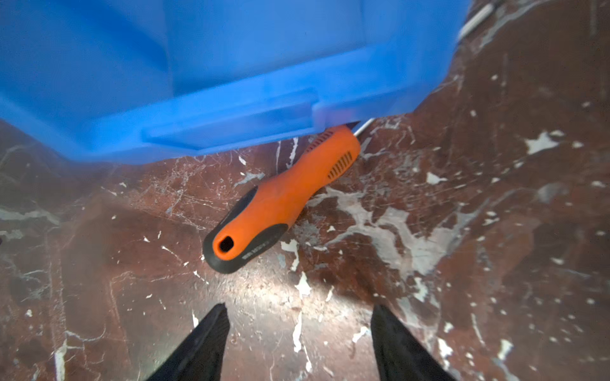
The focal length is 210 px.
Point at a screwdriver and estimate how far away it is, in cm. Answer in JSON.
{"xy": [280, 201], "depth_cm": 10.8}
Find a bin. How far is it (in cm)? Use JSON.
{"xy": [231, 66], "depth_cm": 13.5}
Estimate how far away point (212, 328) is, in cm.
7.7
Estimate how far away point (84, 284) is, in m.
0.17
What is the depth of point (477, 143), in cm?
11.0
